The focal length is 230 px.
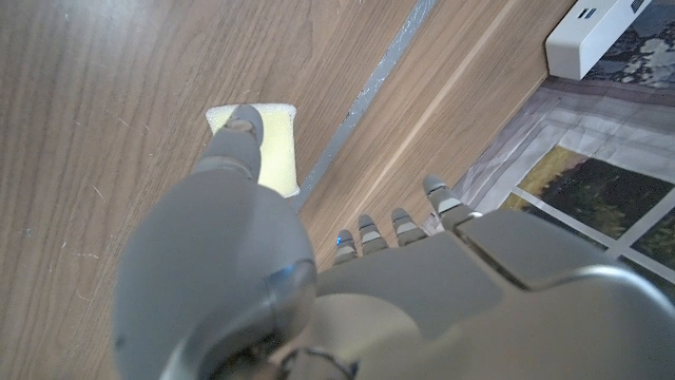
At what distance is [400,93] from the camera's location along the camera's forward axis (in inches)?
11.25

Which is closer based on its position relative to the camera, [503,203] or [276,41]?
[276,41]

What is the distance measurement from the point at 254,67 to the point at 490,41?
29.7cm

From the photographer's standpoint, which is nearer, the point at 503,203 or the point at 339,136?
the point at 339,136

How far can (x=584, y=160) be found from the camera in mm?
319

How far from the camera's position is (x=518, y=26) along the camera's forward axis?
307 mm

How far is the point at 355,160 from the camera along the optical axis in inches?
12.26

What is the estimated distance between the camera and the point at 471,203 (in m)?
0.408

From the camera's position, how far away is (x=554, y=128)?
0.358 meters

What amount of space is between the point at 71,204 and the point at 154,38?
15.4 centimetres

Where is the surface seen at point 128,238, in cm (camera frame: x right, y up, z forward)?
(-21.2, -4.0, 24.4)

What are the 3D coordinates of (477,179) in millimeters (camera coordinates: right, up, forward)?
(255, 26, 413)

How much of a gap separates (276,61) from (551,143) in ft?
1.333

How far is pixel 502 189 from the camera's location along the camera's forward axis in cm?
37.9

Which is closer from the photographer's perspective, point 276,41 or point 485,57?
point 276,41

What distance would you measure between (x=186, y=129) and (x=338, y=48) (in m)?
0.159

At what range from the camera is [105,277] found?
0.837ft
